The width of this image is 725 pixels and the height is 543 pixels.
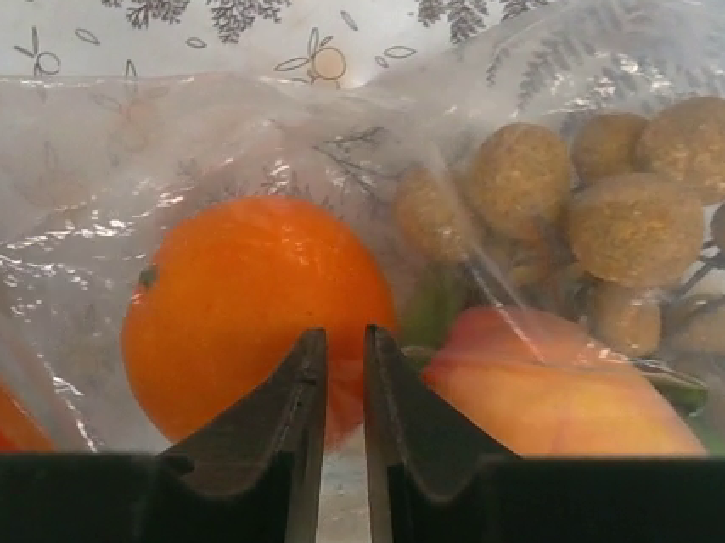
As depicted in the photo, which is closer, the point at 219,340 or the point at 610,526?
the point at 610,526

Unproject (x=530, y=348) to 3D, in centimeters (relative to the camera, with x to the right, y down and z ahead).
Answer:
(3.8, 1.7, 15.3)

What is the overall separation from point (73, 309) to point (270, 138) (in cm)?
9.0

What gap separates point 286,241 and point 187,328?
3.2 cm

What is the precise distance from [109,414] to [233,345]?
4.13 inches

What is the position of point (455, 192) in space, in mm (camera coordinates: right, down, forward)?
(26, -22, 186)

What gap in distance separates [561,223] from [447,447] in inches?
4.08

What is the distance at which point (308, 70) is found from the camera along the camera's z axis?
0.670 ft

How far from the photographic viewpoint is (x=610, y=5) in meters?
0.20

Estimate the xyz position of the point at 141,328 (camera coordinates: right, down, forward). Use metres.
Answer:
(-0.056, 0.014, 0.168)

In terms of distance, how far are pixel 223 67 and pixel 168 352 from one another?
92 mm

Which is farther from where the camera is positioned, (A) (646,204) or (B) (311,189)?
(B) (311,189)

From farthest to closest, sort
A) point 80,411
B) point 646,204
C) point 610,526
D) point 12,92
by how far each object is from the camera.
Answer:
point 80,411
point 12,92
point 646,204
point 610,526

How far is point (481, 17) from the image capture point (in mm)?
201

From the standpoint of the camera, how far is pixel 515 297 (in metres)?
0.18

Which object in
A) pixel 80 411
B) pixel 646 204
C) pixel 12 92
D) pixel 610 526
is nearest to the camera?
pixel 610 526

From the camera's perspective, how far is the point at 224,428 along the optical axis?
8.9cm

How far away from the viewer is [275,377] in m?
0.11

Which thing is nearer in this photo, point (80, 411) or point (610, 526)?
point (610, 526)

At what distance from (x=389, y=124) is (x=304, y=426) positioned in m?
0.14

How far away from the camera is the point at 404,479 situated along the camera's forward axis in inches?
2.67

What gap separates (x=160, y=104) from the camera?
0.21 m

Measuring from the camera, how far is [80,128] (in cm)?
20.7
